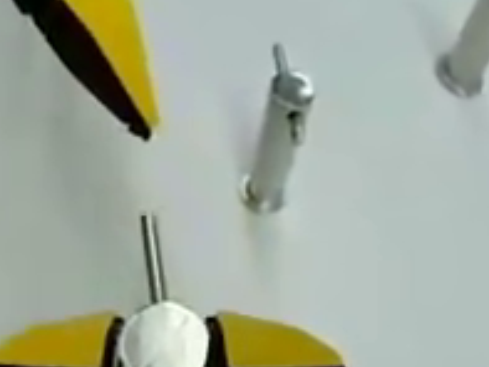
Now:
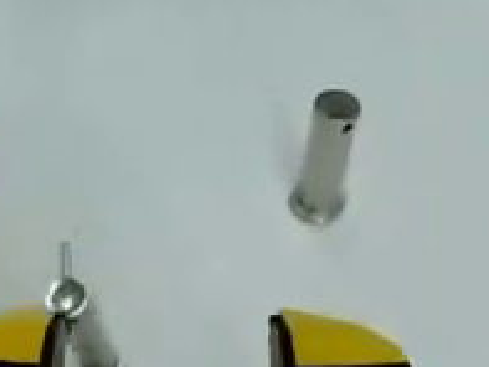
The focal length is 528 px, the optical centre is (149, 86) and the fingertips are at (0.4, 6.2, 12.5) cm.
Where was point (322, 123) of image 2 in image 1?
out of view
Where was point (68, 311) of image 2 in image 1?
[300, 101]
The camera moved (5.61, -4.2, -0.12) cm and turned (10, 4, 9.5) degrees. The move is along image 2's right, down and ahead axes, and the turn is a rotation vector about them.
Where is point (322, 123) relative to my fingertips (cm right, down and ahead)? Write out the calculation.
In image 1: out of view, so can't triangulate
Estimated depth ≈ 20.0 cm
Right of the camera ≈ 6.8 cm
Down from the camera ≈ 1.5 cm
Offset = (right, down, depth) - fingertips = (6.8, 1.5, 20.0) - (0.4, 6.2, 12.5) = (6.4, -4.7, 7.5) cm
If I closed now, would that point be between the fingertips? no
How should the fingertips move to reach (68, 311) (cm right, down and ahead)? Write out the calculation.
In image 1: (300, 101)
Lens distortion: large, but it mostly cancels out here
Corrected for the turn = (300, 101) rotated by (-10, -4, -9.5) degrees = (271, 171)
Shift in x = 271 - 68 = 203 px
Pixels from centre = 271 - 149 = 122 px
Depth = (focal length × move right - pixels from centre × move ahead) / shift = (528 × 5.61 - 122 × (-0.12)) / 203 = (2962.08 - (-14.64)) / 203 = 2976.72 / 203 = 14.7 cm
Right of the camera ≈ -2.4 cm
Down from the camera ≈ 6.7 cm
Offset = (right, down, depth) - fingertips = (-2.4, 6.7, 14.7) - (0.4, 6.2, 12.5) = (-2.8, 0.5, 2.2) cm
If I closed now, would that point be between the fingertips? no
